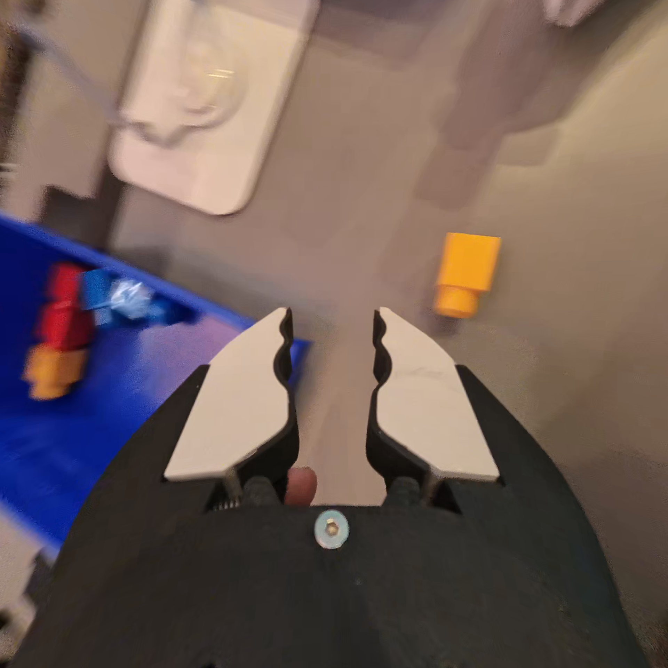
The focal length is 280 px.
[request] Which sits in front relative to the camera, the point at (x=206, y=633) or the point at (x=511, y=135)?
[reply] the point at (x=206, y=633)
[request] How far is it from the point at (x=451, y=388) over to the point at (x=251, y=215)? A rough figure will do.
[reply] 26 cm
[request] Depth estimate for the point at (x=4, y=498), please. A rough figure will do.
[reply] 22 cm
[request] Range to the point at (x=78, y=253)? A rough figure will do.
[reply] 19 cm
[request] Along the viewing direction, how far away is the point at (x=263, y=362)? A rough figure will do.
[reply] 9 cm
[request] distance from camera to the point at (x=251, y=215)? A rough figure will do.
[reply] 27 cm
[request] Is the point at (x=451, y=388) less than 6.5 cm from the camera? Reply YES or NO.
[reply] NO
